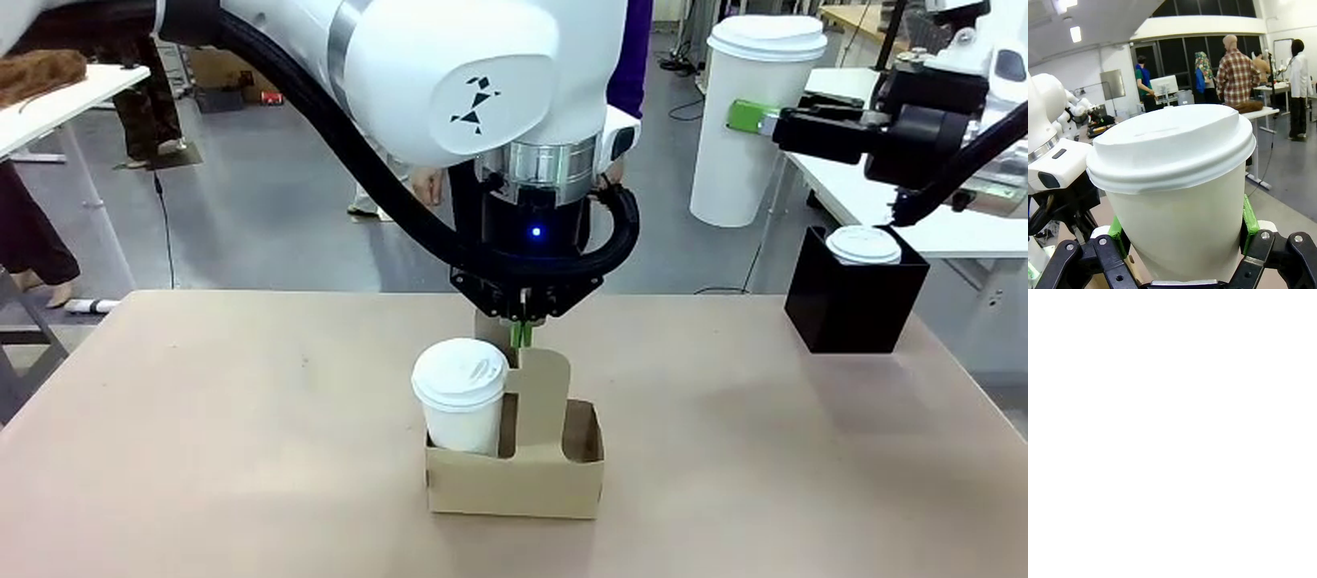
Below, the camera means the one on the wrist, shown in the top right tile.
Input: What's the depth to the point at (1124, 104)?
Output: 6.21 m.
Input: From where this photo was taken, how far away is the point at (1188, 48)?
Output: 6.38 m.
Input: Which has the lower depth value, the point at (1225, 26) or the point at (1156, 176)?
Output: The point at (1156, 176).
Input: Please give distance of the point at (1124, 104) from the point at (1301, 11).
Output: 5.83 m.
Input: how far is the point at (1156, 176) from the point at (1188, 48) in real life
Output: 7.00 m.
Input: How far is the point at (1186, 9) from me, looking through this camera?
Output: 5.92 m.
Input: Can you tell me whether the point at (1301, 11) or the point at (1189, 35) is closer to the camera?
Output: The point at (1301, 11).
